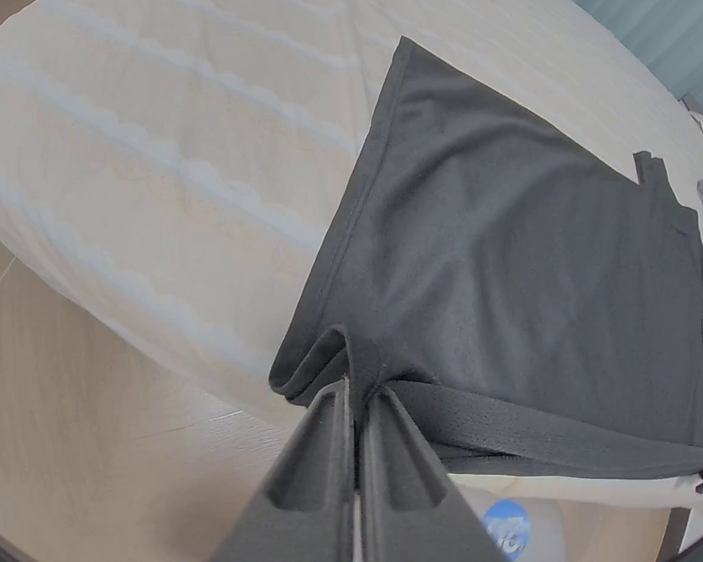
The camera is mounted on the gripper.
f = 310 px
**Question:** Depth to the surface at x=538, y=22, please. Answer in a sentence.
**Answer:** From the viewpoint of this photo, the surface at x=538, y=22 is 42.8 cm away.

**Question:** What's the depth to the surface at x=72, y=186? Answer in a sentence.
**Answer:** From the lens, the surface at x=72, y=186 is about 14.6 cm away.

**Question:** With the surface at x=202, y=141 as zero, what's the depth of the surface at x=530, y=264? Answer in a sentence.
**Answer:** The surface at x=530, y=264 is farther from the camera than the surface at x=202, y=141 by 4.1 cm.

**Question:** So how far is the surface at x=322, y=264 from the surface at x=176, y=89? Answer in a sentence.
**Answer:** The actual distance between the surface at x=322, y=264 and the surface at x=176, y=89 is close to 16.5 cm.

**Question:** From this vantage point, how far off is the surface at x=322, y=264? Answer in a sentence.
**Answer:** The distance from the camera to the surface at x=322, y=264 is 17.7 cm.

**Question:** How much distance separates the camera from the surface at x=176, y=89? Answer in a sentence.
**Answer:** The photo places the surface at x=176, y=89 at a depth of 17.9 cm.

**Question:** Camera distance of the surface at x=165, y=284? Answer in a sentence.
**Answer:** Relative to the camera, the surface at x=165, y=284 sits at a depth of 15.7 cm.

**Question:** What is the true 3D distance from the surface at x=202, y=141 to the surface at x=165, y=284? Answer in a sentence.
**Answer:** As the crow flies, the surface at x=202, y=141 to the surface at x=165, y=284 is 9.3 cm.

